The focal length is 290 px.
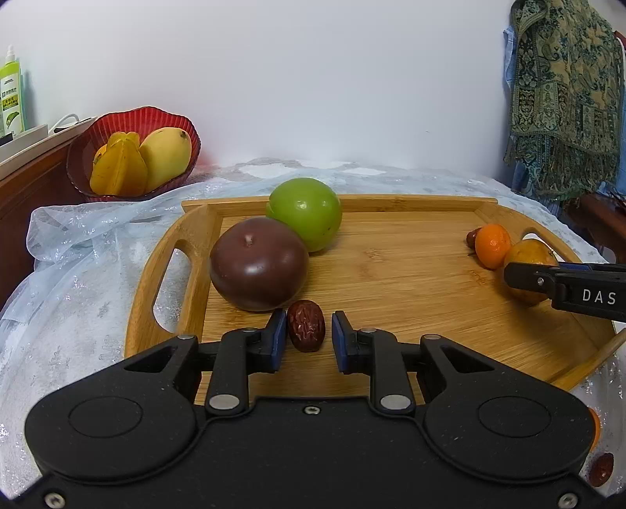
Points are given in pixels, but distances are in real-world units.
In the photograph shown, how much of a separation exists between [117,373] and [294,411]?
4.9 cm

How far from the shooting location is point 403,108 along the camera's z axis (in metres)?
0.543

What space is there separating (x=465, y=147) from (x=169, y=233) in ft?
2.206

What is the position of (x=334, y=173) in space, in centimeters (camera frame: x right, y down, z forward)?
(3.6, -11.7, 45.8)

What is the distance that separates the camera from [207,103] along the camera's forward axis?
0.482 meters

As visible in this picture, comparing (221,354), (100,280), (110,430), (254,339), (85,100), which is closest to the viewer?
(110,430)

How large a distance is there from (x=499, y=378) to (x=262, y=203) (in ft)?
0.851

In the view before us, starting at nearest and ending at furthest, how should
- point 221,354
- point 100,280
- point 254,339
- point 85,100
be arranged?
point 221,354
point 254,339
point 100,280
point 85,100

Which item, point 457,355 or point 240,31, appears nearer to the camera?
point 457,355

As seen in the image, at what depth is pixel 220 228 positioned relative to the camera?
26.6cm

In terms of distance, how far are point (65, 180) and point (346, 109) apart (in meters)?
0.515

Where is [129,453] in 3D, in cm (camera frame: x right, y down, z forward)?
(-3.5, 4.0, 3.7)

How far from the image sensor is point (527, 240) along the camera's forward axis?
19.3cm

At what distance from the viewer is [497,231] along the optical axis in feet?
0.724

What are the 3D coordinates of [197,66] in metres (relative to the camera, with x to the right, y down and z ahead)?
(-0.212, -0.334, 0.437)

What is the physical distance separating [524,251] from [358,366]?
0.177 meters

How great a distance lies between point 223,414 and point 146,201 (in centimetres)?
29.6

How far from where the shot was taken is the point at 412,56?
0.481 meters

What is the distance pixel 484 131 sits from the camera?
0.590 meters

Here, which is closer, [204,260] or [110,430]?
[110,430]

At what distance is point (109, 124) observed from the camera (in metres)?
0.374

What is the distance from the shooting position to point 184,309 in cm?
17.0
